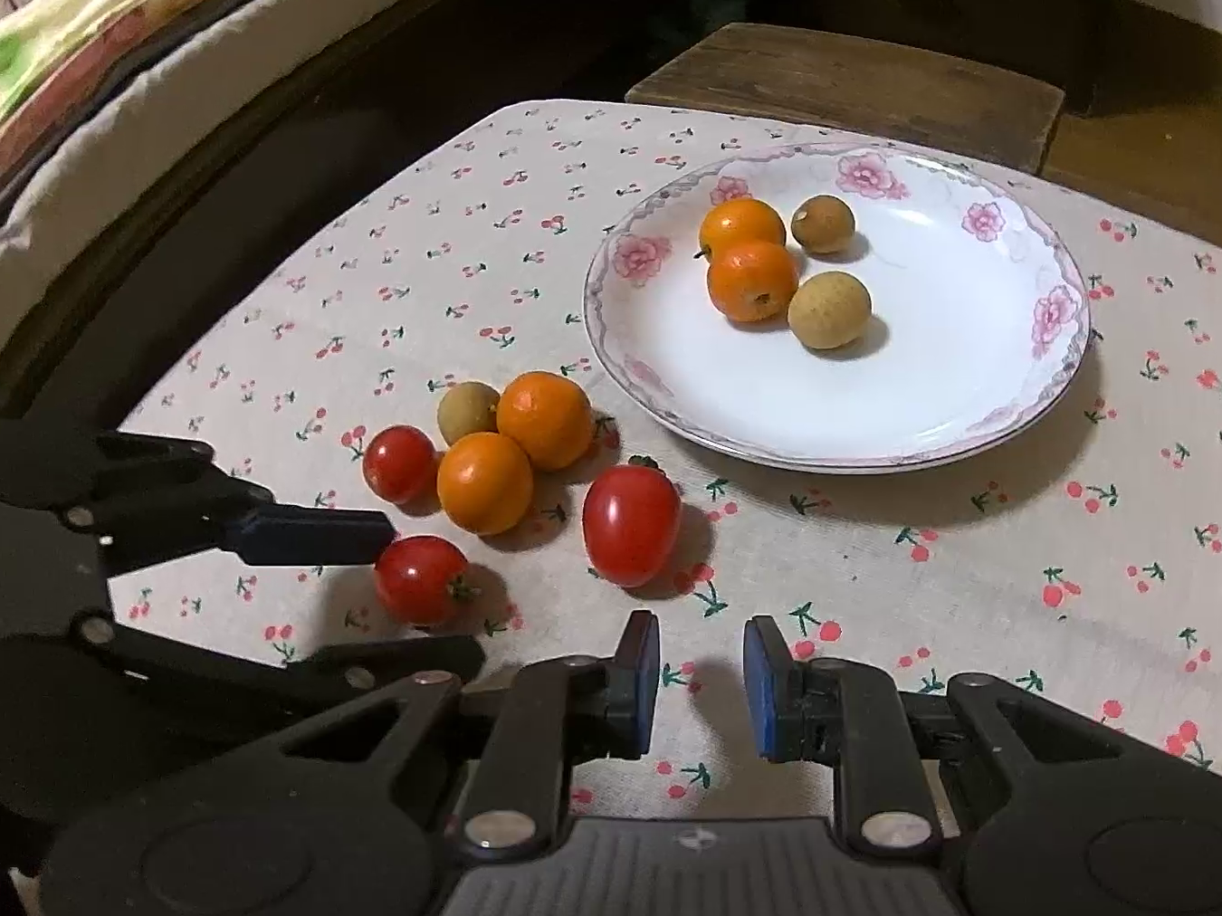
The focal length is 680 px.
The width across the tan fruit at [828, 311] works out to 31 mm.
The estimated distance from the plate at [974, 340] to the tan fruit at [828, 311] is 59 mm.
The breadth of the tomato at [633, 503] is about 28 mm.
